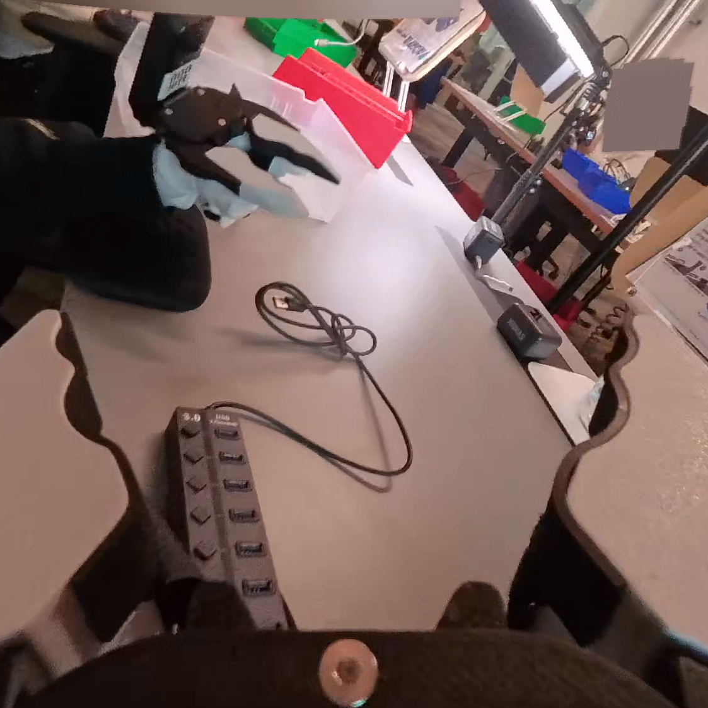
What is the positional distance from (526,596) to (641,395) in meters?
0.375

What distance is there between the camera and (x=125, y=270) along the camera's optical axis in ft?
1.368

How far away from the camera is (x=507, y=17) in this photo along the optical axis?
869mm

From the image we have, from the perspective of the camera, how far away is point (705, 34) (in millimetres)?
4841

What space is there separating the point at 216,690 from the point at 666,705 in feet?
0.140

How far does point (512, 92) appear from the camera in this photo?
295.7cm

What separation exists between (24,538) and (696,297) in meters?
0.695

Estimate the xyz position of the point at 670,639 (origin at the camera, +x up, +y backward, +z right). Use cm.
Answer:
(-3.1, -5.9, 3.5)

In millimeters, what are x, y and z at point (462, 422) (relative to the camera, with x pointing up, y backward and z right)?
(-70, -544, 115)

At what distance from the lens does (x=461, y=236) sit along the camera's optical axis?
0.989 metres

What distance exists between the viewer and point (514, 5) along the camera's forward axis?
0.862m

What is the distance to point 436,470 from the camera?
1.544 feet

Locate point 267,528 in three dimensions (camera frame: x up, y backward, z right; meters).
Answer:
(-0.114, -0.344, -0.057)

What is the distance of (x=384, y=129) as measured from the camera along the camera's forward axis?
1.005 meters

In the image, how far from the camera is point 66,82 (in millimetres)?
938
